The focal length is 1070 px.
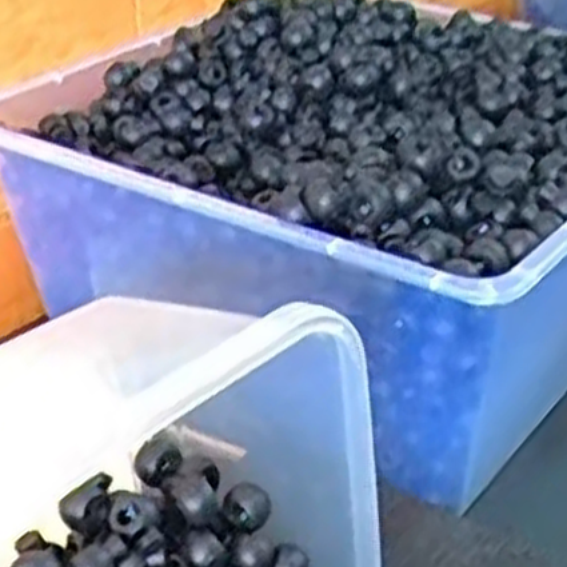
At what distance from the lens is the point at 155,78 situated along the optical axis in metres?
0.572

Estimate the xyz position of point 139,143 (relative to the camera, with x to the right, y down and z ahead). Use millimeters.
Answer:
(-71, -69, 540)

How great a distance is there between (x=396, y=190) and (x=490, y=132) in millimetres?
75

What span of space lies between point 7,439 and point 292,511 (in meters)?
0.167

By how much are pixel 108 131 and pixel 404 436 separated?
227mm

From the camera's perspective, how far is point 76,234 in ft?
1.687

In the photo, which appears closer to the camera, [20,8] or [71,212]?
[71,212]

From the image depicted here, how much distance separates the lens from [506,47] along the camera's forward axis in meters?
0.592

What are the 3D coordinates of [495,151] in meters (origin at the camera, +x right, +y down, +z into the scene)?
(0.095, -0.059, 0.481)

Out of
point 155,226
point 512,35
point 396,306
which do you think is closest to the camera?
point 396,306

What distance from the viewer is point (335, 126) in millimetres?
529

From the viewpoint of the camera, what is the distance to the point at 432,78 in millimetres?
579

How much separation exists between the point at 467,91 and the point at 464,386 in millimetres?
203

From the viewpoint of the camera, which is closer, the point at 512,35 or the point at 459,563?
the point at 459,563

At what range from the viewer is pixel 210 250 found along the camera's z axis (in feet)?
1.515

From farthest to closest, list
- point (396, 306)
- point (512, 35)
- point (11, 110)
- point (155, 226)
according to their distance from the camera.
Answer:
1. point (512, 35)
2. point (11, 110)
3. point (155, 226)
4. point (396, 306)

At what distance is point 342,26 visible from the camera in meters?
0.608

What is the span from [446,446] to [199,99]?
0.767 ft

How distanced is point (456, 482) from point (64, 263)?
21.9 centimetres

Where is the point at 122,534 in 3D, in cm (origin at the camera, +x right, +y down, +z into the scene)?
(-5.5, 8.6, 36.5)

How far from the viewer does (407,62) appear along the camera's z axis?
0.597 m

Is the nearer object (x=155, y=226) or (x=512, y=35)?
(x=155, y=226)

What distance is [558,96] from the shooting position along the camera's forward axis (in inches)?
21.46
